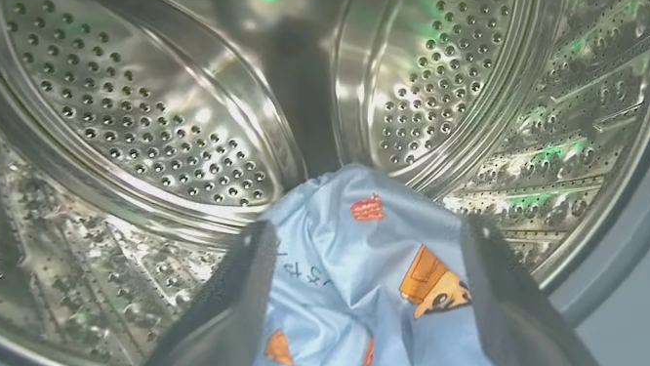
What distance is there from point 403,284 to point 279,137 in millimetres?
263

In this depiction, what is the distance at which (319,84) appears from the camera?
0.445 metres

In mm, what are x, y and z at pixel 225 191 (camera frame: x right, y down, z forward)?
(-100, 10, 504)

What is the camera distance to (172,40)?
0.421 metres

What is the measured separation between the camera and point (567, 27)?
1.301 feet

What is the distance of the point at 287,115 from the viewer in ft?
1.508

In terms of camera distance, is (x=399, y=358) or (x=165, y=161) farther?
(x=165, y=161)

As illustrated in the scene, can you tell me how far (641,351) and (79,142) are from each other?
0.461m

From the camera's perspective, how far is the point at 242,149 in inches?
18.87

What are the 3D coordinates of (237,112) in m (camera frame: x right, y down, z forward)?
(-0.081, -0.065, 0.457)

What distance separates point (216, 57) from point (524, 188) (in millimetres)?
293

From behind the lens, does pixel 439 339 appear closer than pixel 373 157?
Yes

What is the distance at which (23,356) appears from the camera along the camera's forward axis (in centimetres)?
20.8

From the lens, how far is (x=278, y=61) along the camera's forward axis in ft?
1.419

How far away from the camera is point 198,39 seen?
1.381ft

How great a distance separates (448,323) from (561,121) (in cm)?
26.2

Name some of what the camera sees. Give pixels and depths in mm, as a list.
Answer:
- steel drum (128, 116): 456 mm
